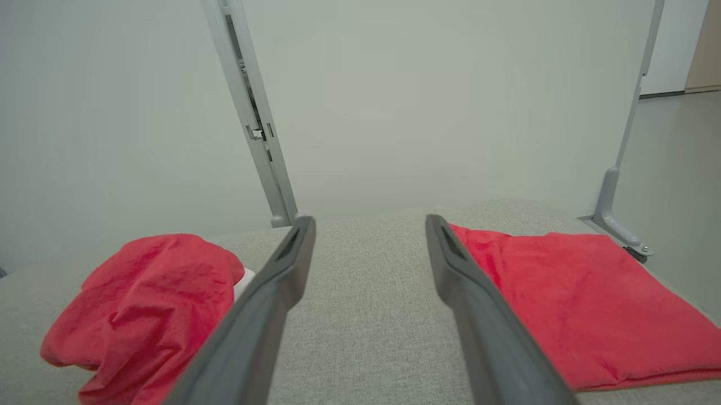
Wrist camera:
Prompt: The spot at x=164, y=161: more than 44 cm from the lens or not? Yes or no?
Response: yes

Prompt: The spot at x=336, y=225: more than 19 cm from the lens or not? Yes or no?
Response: yes

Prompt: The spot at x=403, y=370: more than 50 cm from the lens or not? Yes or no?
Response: no

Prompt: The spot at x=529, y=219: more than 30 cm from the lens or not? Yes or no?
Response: yes

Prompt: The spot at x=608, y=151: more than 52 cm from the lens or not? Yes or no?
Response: yes

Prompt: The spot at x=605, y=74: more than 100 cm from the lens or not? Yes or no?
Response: no

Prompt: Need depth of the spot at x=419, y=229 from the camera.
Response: 42.0 cm or so.

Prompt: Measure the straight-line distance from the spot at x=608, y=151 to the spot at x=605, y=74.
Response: Roughly 21.7 cm.

